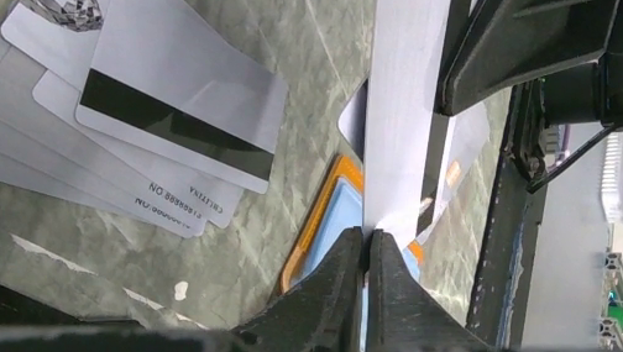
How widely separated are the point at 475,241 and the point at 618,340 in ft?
1.938

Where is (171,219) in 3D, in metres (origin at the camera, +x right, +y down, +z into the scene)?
(-0.051, 0.016, 0.207)

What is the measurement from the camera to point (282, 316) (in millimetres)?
86

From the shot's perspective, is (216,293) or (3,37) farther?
(216,293)

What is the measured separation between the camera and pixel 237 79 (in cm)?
22.8

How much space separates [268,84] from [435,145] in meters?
0.106

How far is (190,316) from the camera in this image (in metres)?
0.213

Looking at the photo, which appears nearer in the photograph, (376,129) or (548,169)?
(376,129)

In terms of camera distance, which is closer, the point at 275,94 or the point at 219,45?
the point at 219,45

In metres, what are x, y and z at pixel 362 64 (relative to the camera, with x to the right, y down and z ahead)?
(0.030, -0.064, 0.308)

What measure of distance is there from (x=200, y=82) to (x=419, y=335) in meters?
0.161

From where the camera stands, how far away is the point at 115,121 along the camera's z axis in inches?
7.44

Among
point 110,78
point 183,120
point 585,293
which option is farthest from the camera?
point 585,293

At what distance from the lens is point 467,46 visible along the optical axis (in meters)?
0.149

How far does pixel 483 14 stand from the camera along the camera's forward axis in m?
0.149

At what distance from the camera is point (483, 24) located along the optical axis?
5.85 inches

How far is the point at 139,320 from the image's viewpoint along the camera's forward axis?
19.7cm

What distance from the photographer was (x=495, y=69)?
16.0cm

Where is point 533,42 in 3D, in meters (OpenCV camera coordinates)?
(0.075, -0.045, 0.171)

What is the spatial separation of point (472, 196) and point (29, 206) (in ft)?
1.083

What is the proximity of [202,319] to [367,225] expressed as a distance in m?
0.104

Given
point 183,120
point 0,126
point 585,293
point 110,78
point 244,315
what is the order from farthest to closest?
point 585,293, point 244,315, point 183,120, point 110,78, point 0,126

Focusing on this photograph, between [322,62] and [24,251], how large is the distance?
6.44 inches
